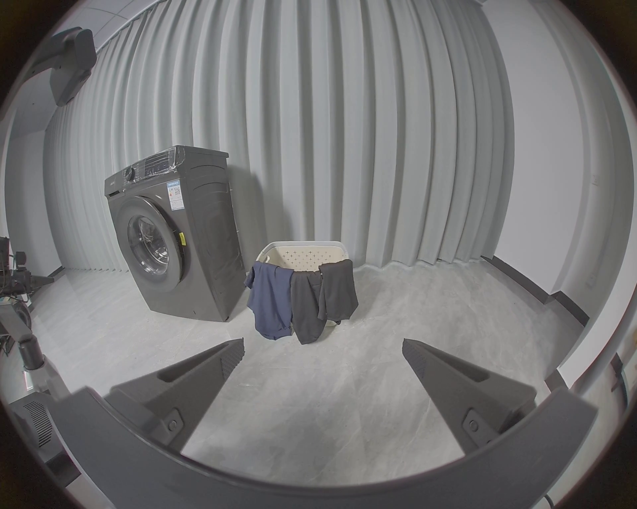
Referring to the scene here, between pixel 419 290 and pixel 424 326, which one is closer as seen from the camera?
pixel 424 326

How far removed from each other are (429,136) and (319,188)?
0.813 meters

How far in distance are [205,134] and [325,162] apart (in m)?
0.801

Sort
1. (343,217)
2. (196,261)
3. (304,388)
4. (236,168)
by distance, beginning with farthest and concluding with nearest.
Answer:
(343,217), (236,168), (196,261), (304,388)

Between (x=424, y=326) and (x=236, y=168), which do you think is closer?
(x=424, y=326)

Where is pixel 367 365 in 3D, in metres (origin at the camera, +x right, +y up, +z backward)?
(0.192, -0.446, -0.607)

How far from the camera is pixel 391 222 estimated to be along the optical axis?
3.779 feet

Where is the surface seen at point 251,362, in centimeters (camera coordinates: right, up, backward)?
(-27.9, -44.9, -62.2)

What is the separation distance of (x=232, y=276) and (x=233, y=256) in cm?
11.7

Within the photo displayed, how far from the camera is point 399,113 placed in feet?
2.709

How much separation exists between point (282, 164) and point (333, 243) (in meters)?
0.624

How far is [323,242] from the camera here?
88.3 centimetres

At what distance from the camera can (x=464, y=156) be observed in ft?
3.049

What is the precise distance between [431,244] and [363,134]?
3.149ft

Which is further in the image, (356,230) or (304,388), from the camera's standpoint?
(356,230)

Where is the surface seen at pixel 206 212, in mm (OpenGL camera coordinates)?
(-495, 184, -668)

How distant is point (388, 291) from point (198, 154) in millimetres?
1243

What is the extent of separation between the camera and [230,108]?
0.775m

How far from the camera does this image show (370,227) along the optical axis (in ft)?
3.957

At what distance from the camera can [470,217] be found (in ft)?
3.759

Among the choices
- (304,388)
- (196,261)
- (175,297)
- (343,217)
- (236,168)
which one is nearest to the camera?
(304,388)

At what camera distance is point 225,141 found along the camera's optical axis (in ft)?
2.801

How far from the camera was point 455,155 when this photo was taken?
2.955 feet
